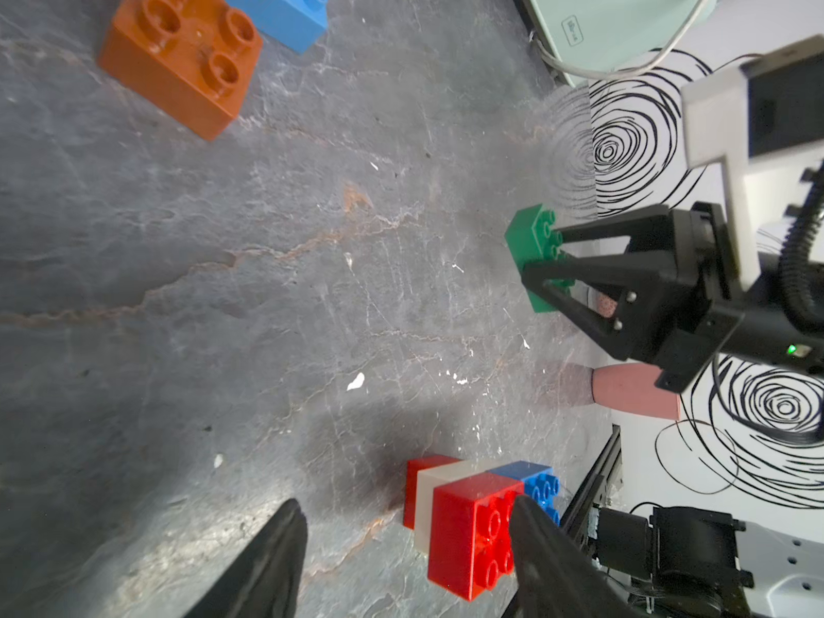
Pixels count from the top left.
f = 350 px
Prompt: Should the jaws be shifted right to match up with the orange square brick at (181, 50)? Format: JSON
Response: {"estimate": false}

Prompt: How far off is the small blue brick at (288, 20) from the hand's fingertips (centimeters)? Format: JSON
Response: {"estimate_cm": 16.5}

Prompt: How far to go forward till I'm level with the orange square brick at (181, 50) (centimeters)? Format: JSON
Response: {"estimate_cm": 5.3}

